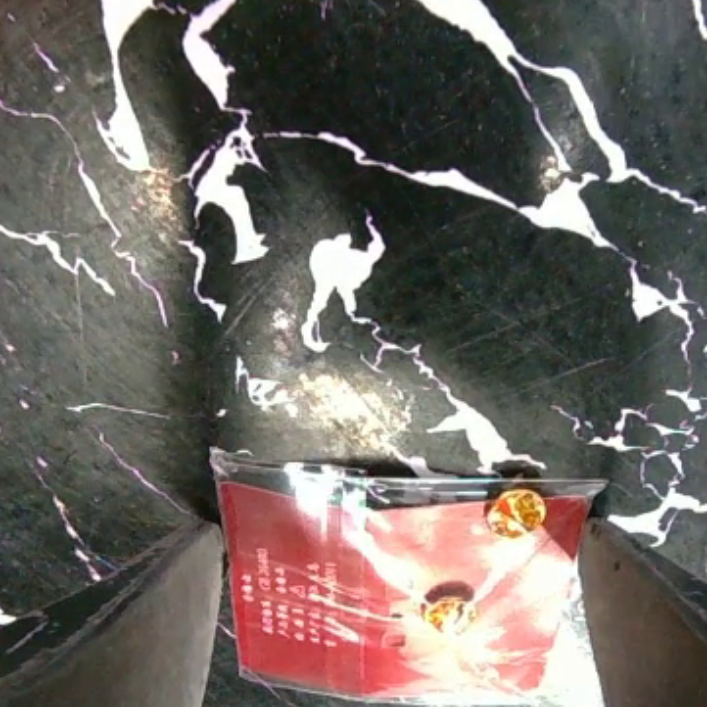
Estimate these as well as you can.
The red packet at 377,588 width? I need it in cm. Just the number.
6.9

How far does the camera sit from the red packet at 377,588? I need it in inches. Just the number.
6.1

